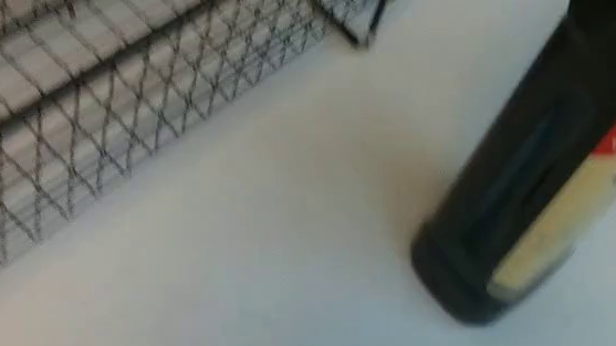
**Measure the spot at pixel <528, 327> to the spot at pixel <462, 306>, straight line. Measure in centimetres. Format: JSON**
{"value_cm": 4.4}

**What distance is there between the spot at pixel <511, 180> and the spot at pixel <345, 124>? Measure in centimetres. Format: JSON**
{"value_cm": 13.9}

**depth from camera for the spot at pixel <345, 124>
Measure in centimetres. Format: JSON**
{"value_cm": 46.3}

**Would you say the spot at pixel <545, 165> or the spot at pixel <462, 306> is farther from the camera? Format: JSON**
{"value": "spot at pixel <462, 306>"}

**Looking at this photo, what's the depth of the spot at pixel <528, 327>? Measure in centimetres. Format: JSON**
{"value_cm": 42.0}

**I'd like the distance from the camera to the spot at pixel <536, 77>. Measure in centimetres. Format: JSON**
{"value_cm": 31.5}

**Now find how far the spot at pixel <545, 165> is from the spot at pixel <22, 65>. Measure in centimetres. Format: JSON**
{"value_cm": 22.2}

